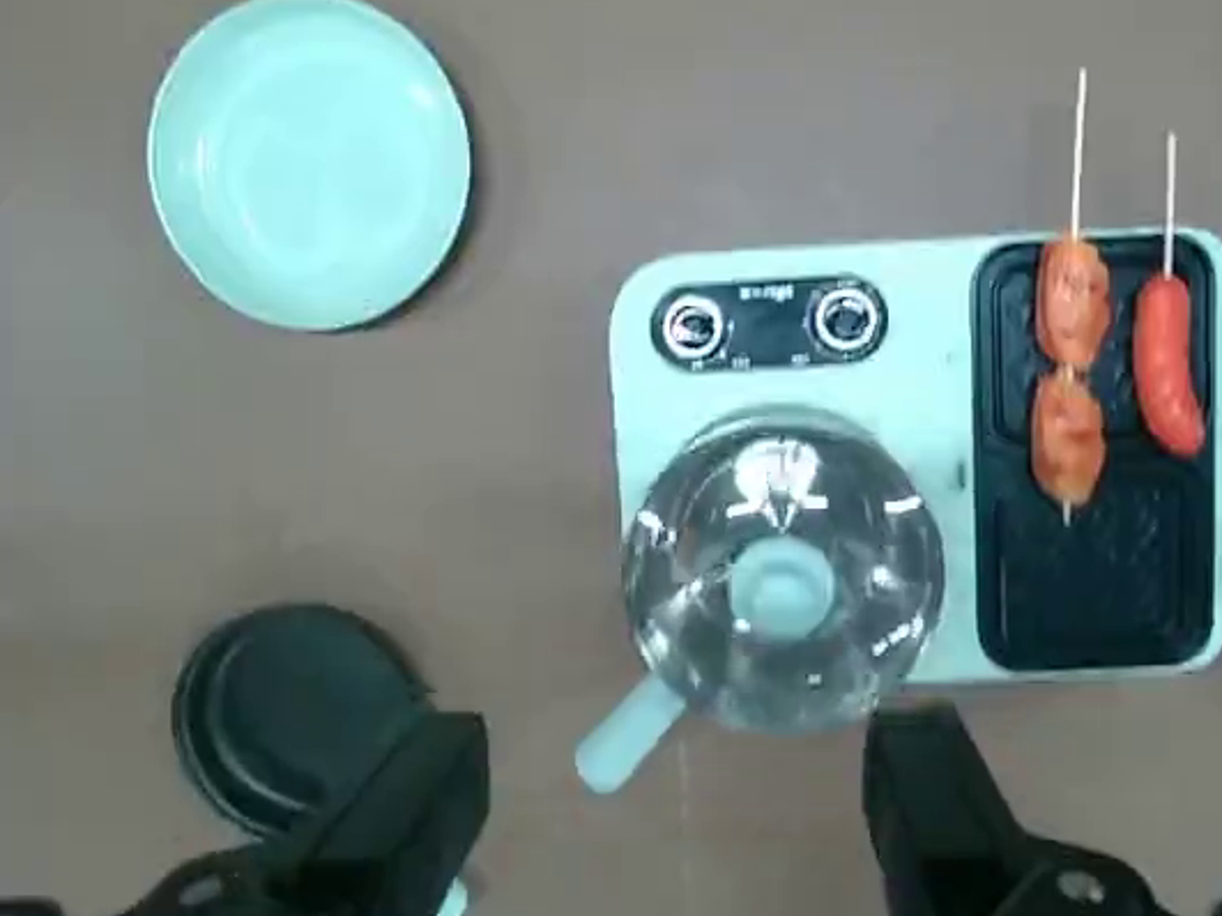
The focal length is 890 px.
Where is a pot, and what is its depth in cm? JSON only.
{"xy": [781, 574], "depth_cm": 40.4}
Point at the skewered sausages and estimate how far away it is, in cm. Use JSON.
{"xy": [1068, 436], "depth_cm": 48.7}
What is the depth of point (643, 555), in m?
0.43
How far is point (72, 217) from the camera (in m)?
0.57
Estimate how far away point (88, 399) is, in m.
0.58
